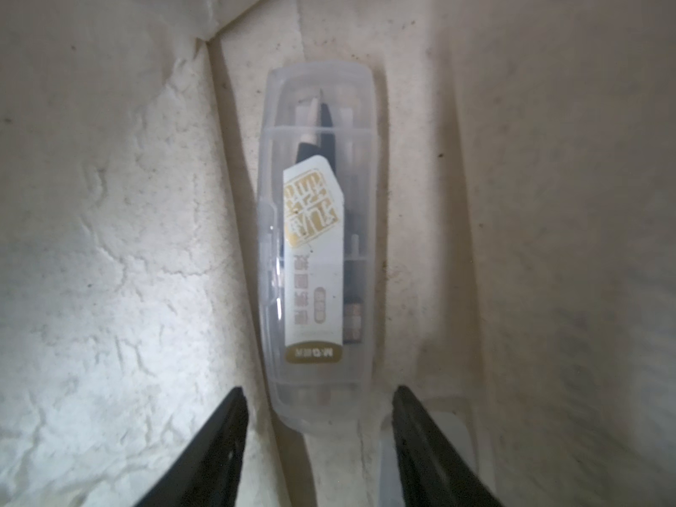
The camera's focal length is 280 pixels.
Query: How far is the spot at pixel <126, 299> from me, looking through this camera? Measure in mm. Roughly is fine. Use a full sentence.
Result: Relative to the camera, the spot at pixel <126, 299> sits at a depth of 111 millimetres.
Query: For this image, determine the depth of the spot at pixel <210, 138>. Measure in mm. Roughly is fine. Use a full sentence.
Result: From the viewpoint of this photo, the spot at pixel <210, 138> is 112 millimetres away.
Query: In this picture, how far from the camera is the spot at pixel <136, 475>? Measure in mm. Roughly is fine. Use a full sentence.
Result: The estimated depth of the spot at pixel <136, 475> from the camera is 112 millimetres.
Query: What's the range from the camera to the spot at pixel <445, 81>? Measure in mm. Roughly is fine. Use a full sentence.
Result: In this image, the depth of the spot at pixel <445, 81> is roughly 123 millimetres.
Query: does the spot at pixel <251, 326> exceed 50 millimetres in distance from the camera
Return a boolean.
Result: true
